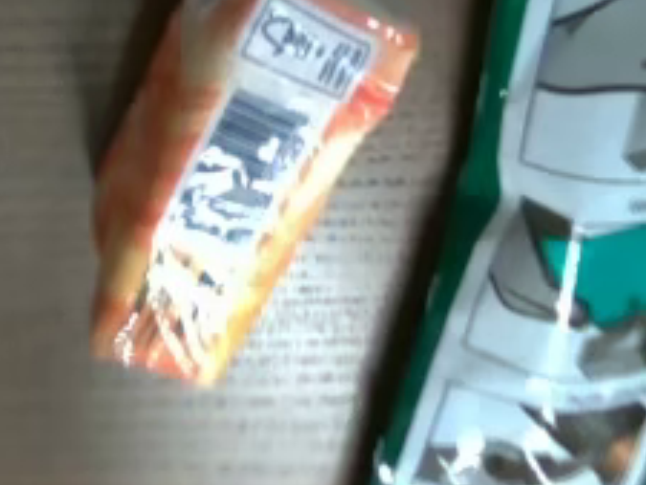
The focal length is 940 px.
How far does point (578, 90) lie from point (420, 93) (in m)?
0.036

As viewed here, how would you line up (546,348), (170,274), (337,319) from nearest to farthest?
1. (170,274)
2. (546,348)
3. (337,319)

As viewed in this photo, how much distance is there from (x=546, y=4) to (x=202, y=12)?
0.063 metres

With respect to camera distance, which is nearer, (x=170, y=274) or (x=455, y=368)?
(x=170, y=274)

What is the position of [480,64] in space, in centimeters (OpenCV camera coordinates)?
(3.1, -3.6, 19.6)

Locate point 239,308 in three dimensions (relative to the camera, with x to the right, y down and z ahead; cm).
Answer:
(-1.4, 1.1, 15.7)

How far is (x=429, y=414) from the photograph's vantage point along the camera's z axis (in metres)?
0.217

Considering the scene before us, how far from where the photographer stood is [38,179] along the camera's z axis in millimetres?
195

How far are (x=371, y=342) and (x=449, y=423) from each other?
0.088 feet

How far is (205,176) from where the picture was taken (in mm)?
141

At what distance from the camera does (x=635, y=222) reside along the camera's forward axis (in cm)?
18.5

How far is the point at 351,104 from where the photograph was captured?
139 mm

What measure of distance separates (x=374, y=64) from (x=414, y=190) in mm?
77

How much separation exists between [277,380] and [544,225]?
80mm

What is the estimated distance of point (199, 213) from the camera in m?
0.145

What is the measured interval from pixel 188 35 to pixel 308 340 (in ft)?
0.331

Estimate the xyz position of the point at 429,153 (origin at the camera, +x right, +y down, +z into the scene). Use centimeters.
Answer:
(2.2, -1.9, 20.6)

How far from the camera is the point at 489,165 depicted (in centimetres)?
18.5

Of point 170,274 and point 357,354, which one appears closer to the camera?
point 170,274

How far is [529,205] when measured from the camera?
185 millimetres

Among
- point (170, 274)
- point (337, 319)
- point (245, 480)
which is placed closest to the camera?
point (170, 274)

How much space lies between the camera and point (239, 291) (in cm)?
15.4
